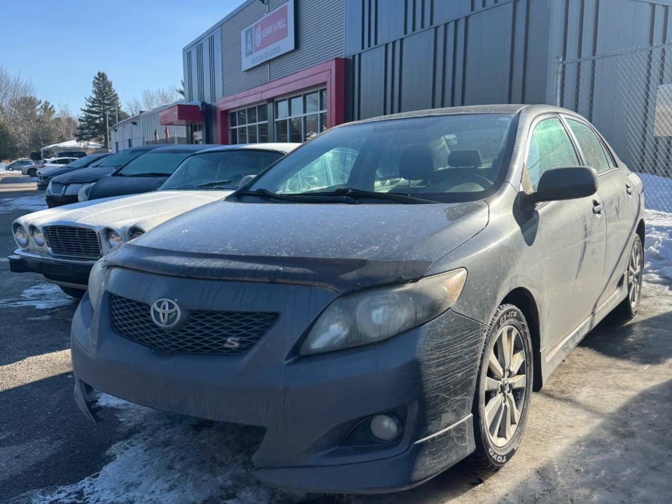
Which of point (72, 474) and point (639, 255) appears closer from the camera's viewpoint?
point (72, 474)

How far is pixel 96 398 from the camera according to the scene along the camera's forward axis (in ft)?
10.0

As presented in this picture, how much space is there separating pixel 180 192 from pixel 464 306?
170 inches

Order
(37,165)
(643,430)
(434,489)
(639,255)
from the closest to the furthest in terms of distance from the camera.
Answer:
1. (434,489)
2. (643,430)
3. (639,255)
4. (37,165)

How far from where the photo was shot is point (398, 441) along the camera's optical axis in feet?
6.55

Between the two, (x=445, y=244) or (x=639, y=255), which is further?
(x=639, y=255)

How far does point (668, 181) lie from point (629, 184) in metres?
5.66

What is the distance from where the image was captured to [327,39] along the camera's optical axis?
16.9 m

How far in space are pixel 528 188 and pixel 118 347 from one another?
79.8 inches

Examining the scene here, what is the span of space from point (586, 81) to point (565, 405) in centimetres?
876

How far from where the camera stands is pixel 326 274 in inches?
82.7

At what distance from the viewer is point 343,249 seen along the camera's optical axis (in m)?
2.26

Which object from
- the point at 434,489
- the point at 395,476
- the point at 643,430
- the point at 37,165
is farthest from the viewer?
the point at 37,165

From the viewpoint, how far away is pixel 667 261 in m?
6.25

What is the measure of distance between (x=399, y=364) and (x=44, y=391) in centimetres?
261

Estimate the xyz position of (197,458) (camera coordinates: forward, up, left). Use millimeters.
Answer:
(2699, -951, 637)

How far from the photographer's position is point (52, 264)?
4.84 m

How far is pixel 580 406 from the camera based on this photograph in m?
3.17

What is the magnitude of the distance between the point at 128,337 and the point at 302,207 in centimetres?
104

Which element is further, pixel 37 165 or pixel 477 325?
pixel 37 165

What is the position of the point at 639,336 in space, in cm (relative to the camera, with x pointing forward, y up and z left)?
(429, -62, -222)

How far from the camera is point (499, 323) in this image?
7.77ft

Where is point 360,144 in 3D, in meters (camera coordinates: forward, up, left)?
(3.62, 0.66, -0.15)
